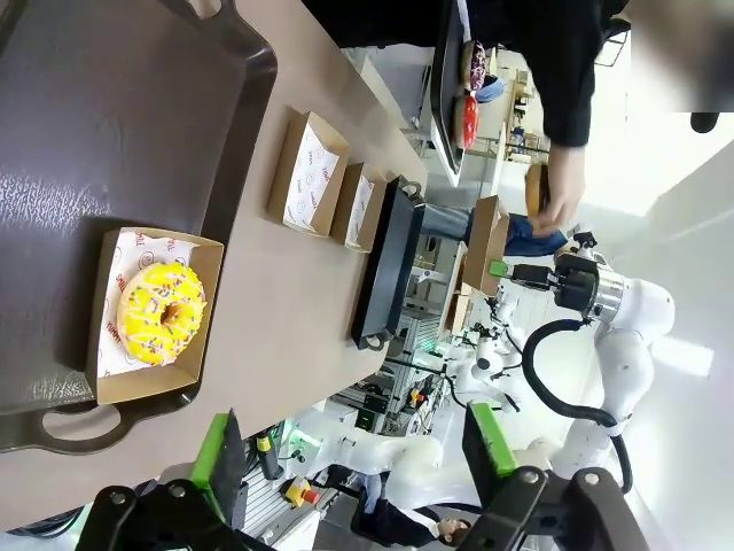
camera proximity pixel x=716, y=341 vs pixel x=106, y=247: Pixel x=106, y=247
pixel x=224, y=83 distance from viewpoint: 14.4 inches
distance camera to pixel x=259, y=395: 23.1 inches
